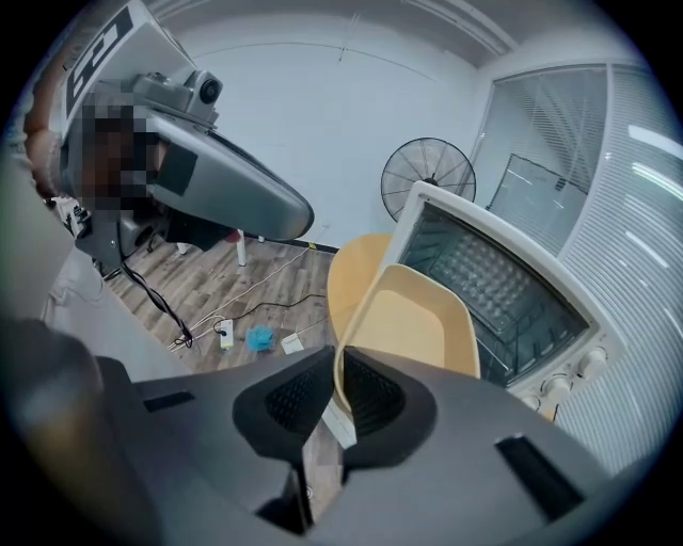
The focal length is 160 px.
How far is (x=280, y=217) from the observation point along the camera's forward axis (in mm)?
72

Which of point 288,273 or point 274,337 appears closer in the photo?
point 274,337

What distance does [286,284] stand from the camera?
1.358m

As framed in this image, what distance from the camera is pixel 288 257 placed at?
1.669 metres

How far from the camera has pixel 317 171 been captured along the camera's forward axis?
1438 millimetres

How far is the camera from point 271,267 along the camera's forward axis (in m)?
1.493

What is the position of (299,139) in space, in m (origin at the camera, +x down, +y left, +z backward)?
(-1.245, 0.420, -1.256)

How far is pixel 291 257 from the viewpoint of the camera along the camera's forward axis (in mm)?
1681

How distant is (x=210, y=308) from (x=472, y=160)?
2540 millimetres

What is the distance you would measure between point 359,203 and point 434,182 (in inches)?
30.40

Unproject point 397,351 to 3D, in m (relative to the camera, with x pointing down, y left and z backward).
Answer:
(0.083, -0.055, -0.148)

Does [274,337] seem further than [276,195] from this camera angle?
Yes

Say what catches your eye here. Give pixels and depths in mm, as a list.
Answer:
- container [423, 320]: 171 mm

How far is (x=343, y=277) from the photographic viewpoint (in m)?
0.422

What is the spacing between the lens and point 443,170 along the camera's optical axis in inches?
41.05

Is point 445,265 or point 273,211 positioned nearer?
point 273,211

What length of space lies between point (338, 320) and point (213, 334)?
1.027 meters

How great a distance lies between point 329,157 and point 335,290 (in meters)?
1.510
